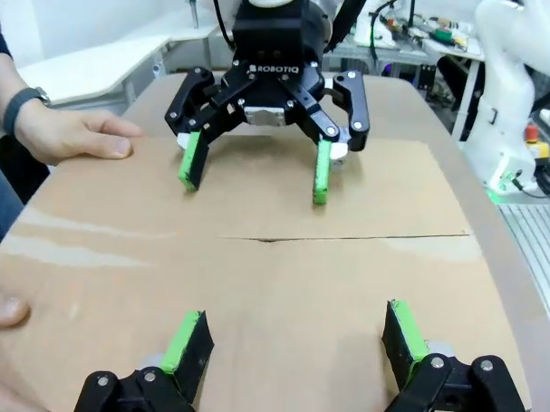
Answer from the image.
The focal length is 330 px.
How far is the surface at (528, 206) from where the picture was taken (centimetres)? 57.1 centimetres
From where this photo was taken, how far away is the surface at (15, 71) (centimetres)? 27.9 centimetres
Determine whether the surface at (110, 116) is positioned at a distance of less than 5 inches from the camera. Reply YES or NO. NO
